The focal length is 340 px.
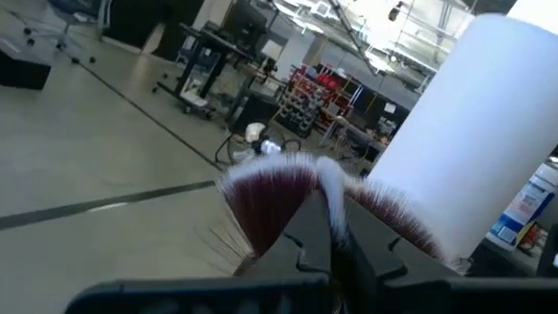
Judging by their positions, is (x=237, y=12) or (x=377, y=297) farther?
(x=237, y=12)

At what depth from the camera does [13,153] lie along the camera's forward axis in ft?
6.01

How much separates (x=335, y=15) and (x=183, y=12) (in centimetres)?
205.3

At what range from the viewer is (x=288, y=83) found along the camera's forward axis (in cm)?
497.8

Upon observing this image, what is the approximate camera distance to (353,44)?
15.545ft

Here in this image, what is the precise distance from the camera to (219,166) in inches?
117.90

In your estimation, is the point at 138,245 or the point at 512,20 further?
the point at 138,245

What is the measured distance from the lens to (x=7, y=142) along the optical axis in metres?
1.88

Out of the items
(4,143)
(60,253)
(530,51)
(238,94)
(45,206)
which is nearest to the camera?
(530,51)

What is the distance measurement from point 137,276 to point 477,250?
1.34m

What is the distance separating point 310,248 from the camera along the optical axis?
69 millimetres

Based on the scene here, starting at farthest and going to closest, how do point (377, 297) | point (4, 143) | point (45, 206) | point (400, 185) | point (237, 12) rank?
point (237, 12), point (4, 143), point (45, 206), point (400, 185), point (377, 297)

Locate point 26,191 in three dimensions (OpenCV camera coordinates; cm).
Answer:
(-116.1, 15.6, 164.2)

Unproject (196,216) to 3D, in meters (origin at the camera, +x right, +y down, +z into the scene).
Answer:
(-0.508, 0.366, 2.151)

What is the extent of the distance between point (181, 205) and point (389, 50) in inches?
145.75

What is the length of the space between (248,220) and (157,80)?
465.4cm

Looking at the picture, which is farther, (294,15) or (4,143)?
(294,15)

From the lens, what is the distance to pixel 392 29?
4.51 m

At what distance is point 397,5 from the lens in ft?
14.58

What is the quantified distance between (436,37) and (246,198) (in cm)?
507.1

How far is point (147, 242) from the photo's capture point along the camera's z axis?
1726 millimetres

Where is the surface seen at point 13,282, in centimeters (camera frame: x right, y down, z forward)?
(-91.0, 42.9, 123.3)

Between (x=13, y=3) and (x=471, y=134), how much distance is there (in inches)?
183.97
